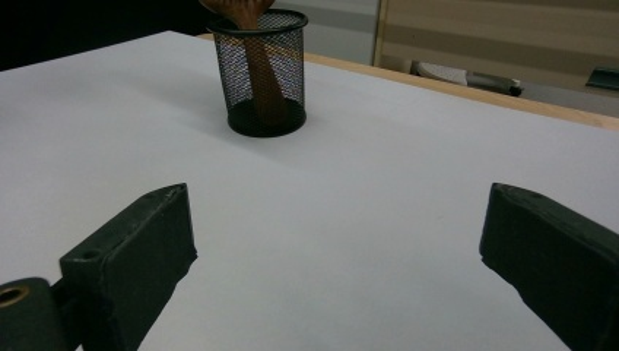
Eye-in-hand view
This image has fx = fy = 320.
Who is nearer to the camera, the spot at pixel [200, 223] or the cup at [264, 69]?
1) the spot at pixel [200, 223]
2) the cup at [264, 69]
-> 1
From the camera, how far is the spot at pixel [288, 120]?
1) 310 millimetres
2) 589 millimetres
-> 1
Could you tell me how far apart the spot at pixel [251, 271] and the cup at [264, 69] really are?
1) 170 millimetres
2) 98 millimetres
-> 1
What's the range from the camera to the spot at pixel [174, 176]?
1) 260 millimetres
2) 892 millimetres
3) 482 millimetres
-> 1
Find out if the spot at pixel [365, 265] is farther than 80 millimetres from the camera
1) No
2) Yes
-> 2
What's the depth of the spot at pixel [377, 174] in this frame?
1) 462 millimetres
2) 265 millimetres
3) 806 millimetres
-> 2
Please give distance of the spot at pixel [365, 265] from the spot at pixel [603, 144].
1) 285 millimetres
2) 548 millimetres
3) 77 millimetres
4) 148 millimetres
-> 1
